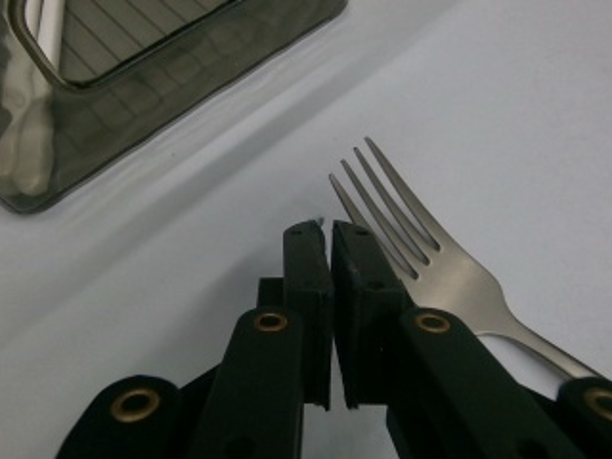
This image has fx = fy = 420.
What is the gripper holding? Nothing that can be seen
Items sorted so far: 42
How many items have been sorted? 42 items
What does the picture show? A black gripper is over a white surface with a silver fork on the right and a translucent grey container in the upper left.
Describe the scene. A metal fork lies on a plain white surface, next to the black jaws of a gripper. In the upper left is a translucent grey tray or container with a ridged base, with something white and elongated at its left side.
Please report how much more distance separates the camera from the white table at (553, 115) than from the fork at (419, 253). [mm] Roughly is fine. Return JSON. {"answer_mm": 36}
